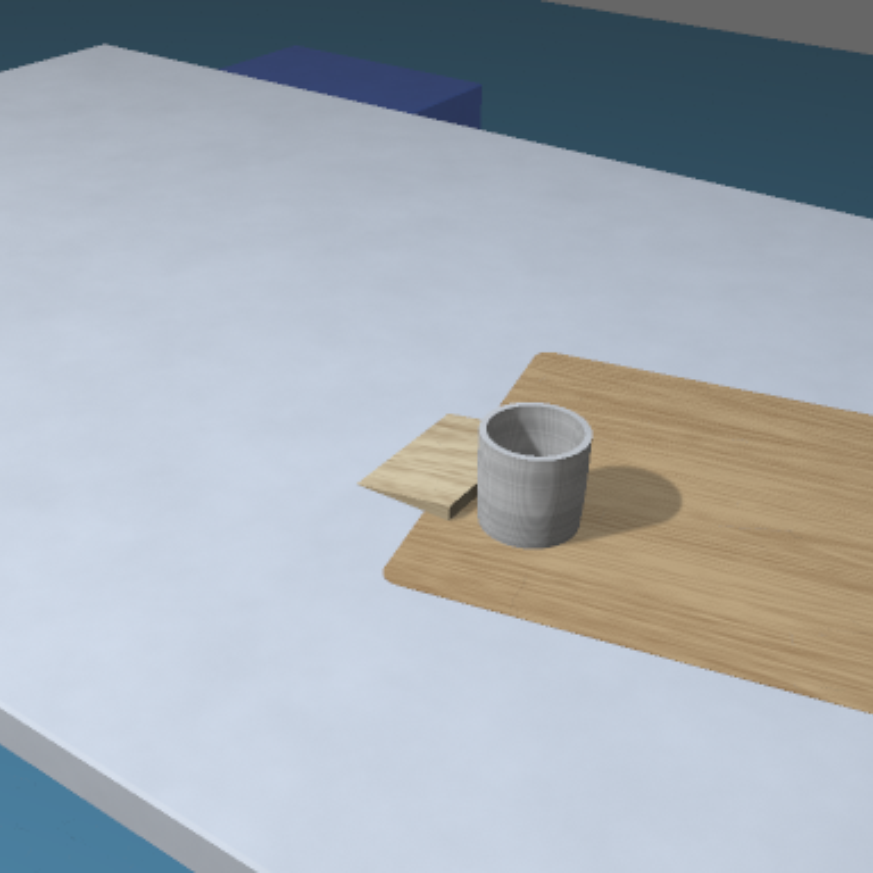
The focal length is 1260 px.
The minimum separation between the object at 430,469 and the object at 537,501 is 0.2 inches.
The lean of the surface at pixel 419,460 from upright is 81°.
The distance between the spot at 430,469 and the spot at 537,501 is 3.6 inches.
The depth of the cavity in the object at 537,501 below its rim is 1.9 inches.
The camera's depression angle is 31°.
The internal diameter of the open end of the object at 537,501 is 2.0 inches.
